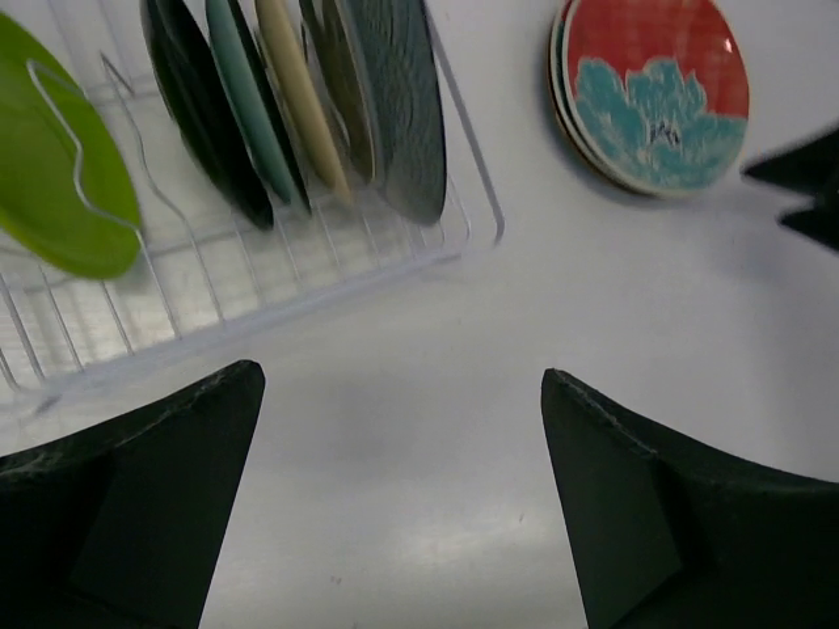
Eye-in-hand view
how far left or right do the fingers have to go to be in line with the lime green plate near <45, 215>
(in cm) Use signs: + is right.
-18.6
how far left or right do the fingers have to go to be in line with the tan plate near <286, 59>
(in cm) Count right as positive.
-6.3
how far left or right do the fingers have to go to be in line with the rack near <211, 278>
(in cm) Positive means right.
-14.4
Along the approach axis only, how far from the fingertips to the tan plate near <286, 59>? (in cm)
18.3
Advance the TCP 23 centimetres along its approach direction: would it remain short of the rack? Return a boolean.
False
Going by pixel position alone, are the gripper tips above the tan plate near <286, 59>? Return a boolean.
False
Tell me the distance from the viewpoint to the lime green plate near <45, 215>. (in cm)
25.9
